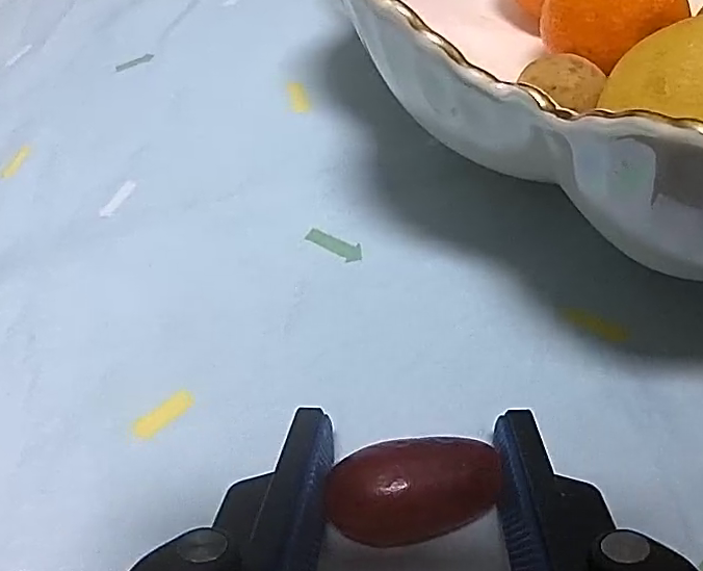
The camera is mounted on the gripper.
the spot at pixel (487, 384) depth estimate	13.3 cm
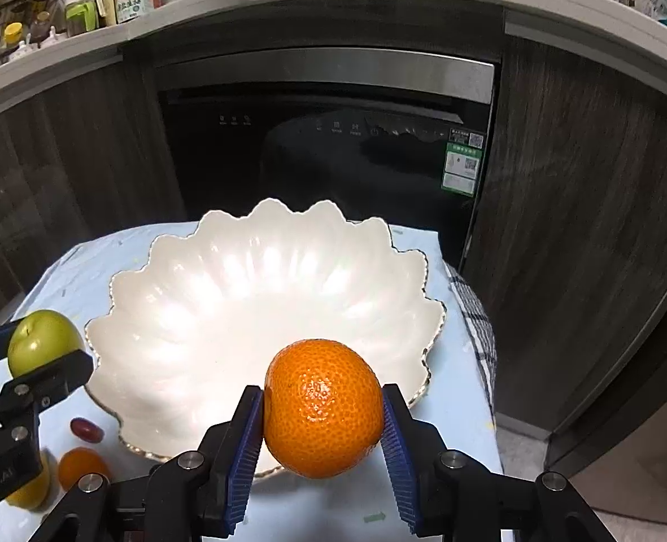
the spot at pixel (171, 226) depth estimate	46.4 cm
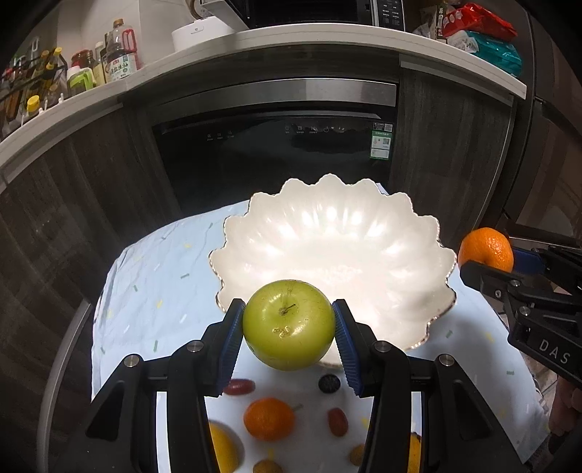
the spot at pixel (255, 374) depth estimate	20.5 cm
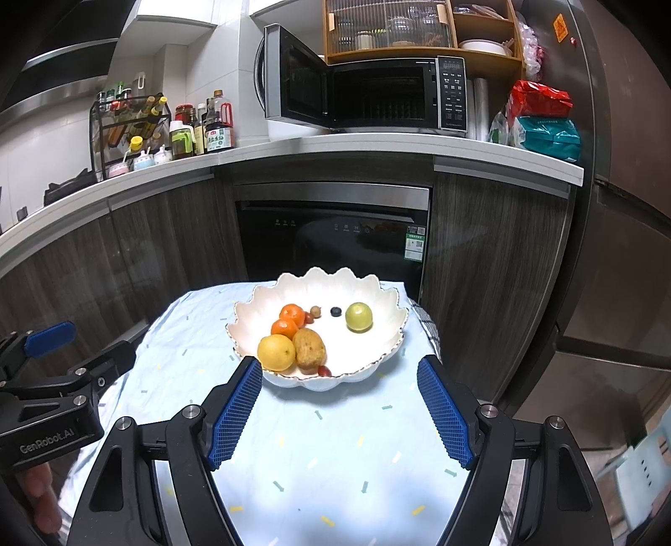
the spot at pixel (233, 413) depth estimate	7.8 cm
